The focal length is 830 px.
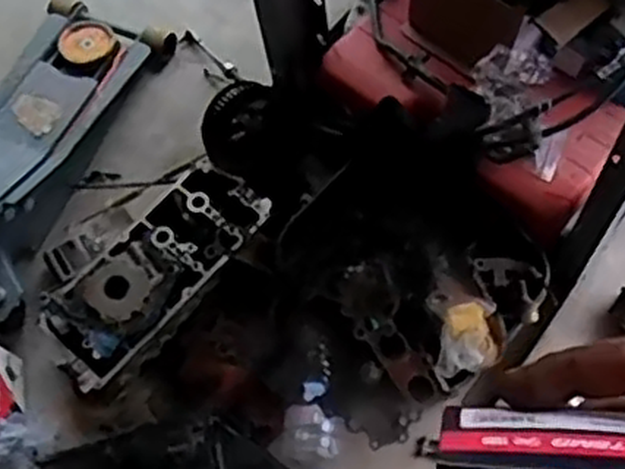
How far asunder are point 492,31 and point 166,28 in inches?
26.45

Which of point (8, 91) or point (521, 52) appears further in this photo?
point (8, 91)

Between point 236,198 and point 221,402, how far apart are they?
0.340m

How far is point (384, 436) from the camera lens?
4.107ft

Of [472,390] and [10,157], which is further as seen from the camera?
[10,157]

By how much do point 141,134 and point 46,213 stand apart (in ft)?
0.767

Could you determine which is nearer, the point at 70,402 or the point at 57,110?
the point at 70,402

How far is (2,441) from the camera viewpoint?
1.277 meters

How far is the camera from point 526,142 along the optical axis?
4.090 ft

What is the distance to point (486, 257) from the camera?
1.271m

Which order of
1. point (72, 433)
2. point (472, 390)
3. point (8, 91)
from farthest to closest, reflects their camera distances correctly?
point (8, 91) → point (72, 433) → point (472, 390)

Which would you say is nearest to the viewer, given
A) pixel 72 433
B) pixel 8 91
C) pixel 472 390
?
pixel 472 390

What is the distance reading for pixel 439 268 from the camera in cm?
122.6

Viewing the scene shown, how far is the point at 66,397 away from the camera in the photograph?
1.379 meters

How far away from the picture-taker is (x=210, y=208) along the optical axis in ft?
4.518

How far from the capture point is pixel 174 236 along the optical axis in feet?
4.467

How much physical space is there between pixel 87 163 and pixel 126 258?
299 mm

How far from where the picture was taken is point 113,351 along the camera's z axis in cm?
127.9

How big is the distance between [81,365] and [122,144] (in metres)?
0.472

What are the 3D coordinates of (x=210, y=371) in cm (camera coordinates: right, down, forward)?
(-16.5, 22.1, 134.5)

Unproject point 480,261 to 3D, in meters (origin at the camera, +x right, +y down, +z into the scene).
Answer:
(0.260, 0.042, 1.276)

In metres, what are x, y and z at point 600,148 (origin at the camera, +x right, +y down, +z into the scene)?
(0.466, -0.139, 1.331)

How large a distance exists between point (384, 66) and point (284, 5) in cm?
19.5
